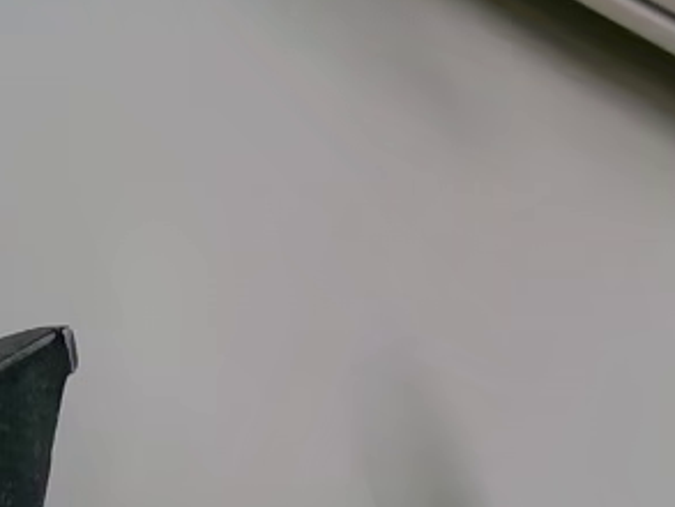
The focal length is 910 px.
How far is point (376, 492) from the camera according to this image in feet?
0.494

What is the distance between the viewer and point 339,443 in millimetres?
158

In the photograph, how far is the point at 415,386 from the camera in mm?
171

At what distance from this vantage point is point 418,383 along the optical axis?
17.1 centimetres

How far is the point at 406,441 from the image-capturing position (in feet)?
0.525
